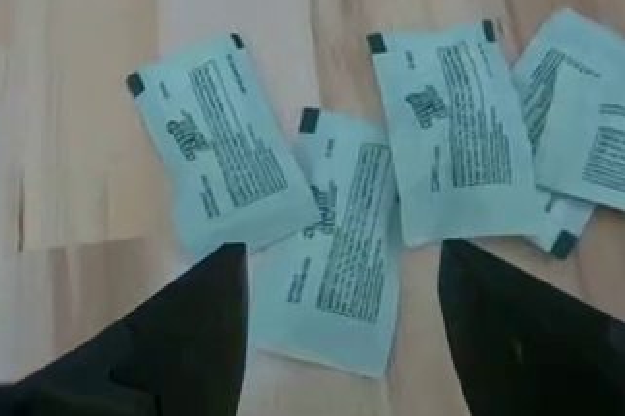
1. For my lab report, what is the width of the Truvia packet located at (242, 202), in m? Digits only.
0.030
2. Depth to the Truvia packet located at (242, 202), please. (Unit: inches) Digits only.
6.1
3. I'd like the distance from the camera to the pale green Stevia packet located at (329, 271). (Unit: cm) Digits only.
14.8
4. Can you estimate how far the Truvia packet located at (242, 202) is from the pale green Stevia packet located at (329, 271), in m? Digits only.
0.028
